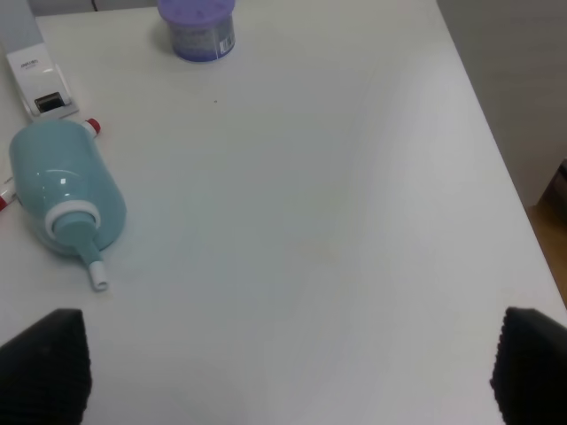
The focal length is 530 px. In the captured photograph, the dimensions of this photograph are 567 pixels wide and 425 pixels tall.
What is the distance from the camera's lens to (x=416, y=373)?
32.8 cm

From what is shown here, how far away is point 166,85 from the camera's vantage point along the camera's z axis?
517mm

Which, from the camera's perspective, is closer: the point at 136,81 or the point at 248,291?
the point at 248,291

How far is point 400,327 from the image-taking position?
34.6 cm

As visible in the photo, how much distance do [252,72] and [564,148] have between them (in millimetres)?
996

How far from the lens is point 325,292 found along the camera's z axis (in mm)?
366

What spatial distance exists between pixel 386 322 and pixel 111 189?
0.702ft

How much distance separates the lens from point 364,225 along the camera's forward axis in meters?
0.397

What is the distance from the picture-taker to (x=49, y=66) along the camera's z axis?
0.453 metres

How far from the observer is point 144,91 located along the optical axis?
514 millimetres

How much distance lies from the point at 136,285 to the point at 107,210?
0.189 ft

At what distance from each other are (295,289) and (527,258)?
6.30 inches

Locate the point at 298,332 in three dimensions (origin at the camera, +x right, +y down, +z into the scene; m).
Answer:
(0.011, 0.077, 0.351)

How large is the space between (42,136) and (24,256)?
9.7 centimetres

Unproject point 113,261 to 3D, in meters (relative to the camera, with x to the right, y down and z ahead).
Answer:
(-0.125, 0.034, 0.399)

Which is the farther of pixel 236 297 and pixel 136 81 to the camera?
pixel 136 81

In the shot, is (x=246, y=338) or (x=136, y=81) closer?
(x=246, y=338)

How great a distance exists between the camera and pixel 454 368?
32.8 centimetres

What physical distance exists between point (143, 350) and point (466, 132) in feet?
0.998

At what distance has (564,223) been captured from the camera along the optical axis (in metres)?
1.278

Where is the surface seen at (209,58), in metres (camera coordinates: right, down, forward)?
(-0.070, -0.153, 0.524)
